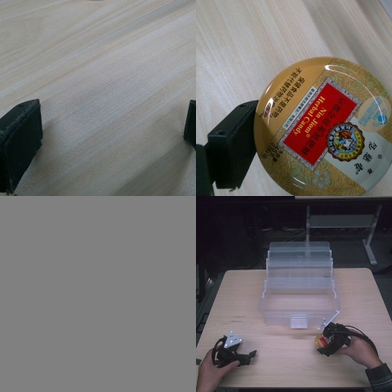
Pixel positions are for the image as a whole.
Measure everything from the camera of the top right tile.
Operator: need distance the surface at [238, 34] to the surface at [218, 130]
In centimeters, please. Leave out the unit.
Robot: 11.8
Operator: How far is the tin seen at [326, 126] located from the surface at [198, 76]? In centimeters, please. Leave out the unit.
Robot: 13.1
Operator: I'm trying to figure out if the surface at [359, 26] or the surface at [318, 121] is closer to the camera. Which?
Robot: surface at [318, 121]
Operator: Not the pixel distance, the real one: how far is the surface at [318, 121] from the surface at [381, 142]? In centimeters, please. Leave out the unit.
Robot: 2.7
